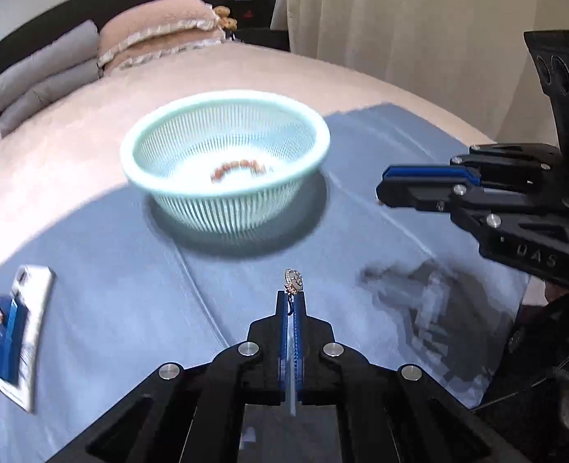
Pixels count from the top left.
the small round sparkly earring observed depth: 12.6 cm
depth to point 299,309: 10.3 cm
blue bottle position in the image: Blue bottle not found
